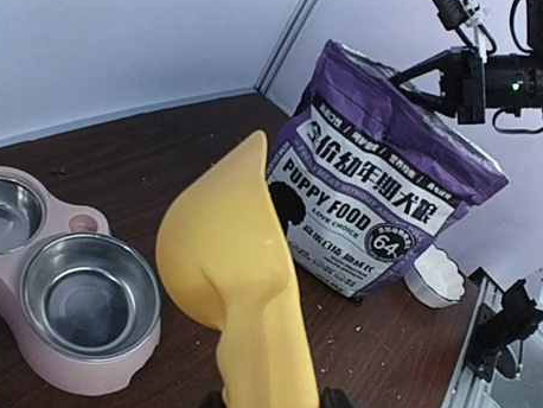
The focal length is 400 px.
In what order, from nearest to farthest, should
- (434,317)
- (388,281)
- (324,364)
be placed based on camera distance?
(324,364) < (388,281) < (434,317)

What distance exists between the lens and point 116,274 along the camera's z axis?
0.406 m

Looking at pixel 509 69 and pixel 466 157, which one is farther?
pixel 466 157

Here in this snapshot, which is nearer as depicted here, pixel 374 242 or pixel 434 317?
pixel 374 242

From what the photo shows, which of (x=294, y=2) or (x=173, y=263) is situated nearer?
(x=173, y=263)

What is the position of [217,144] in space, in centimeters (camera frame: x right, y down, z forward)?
(-10.0, -11.1, 73.0)

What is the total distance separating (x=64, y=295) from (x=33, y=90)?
1.053ft

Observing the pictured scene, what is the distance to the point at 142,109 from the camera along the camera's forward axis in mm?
699

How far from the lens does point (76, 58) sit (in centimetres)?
52.5

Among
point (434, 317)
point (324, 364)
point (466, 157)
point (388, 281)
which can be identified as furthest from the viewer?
point (434, 317)

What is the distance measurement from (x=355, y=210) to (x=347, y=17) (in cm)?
57.0

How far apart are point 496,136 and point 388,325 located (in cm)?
46.3

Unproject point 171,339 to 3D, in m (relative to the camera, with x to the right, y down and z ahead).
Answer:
(-0.112, 0.152, 0.421)

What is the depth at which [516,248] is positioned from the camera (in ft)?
2.557

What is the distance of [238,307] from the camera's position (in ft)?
0.345

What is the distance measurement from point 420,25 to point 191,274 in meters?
0.822

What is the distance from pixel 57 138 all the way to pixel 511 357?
2.981 feet

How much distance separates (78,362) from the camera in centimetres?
30.7

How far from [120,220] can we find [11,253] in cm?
17.6

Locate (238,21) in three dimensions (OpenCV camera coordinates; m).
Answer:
(-0.067, -0.373, 0.762)

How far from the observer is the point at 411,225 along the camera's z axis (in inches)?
18.20

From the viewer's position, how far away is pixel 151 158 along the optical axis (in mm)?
620

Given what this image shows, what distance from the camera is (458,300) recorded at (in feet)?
2.159
